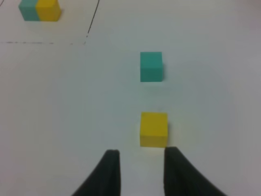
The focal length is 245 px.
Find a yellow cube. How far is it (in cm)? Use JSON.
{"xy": [153, 129], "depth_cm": 34.2}
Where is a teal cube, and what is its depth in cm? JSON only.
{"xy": [151, 66], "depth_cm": 41.2}
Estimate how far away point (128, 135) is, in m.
0.370
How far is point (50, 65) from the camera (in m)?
0.469
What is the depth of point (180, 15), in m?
0.552
